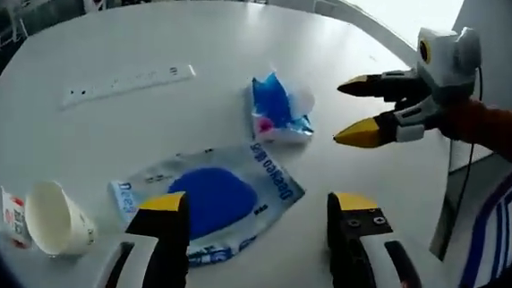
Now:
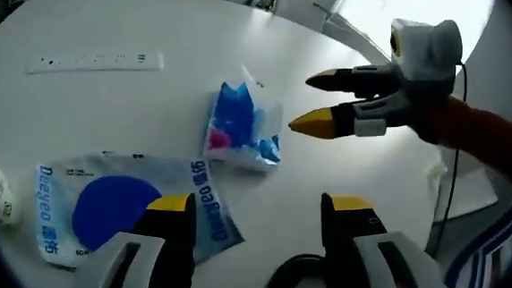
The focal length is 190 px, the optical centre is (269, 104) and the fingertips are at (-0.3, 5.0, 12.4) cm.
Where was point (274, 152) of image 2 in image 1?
[308, 126]
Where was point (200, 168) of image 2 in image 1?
[258, 149]
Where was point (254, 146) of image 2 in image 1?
[295, 122]
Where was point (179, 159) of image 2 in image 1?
[239, 145]
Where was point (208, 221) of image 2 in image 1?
[275, 185]
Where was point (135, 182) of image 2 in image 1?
[212, 172]
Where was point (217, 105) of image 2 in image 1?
[254, 97]
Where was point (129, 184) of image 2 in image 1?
[209, 174]
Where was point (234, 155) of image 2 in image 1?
[280, 133]
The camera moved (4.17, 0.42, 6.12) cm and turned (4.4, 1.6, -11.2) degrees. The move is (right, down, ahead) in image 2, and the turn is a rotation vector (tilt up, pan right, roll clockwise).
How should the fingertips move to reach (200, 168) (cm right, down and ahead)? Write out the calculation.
In image 1: (258, 149)
Lens distortion: too large to triangulate
Depth ≈ 19.3 cm
Right of the camera ≈ -7.7 cm
Down from the camera ≈ 7.1 cm
From the fingertips = (right, down, depth) - fingertips = (-7.7, 7.1, 19.3) - (-0.3, 5.0, 12.4) = (-7.4, 2.1, 6.9) cm
Would the fingertips close on that exact spot? no
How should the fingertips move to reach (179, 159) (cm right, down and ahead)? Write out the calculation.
In image 1: (239, 145)
Lens distortion: too large to triangulate
Depth ≈ 18.9 cm
Right of the camera ≈ -10.0 cm
Down from the camera ≈ 6.2 cm
From the fingertips = (right, down, depth) - fingertips = (-10.0, 6.2, 18.9) - (-0.3, 5.0, 12.4) = (-9.7, 1.2, 6.5) cm
Would the fingertips close on that exact spot? no
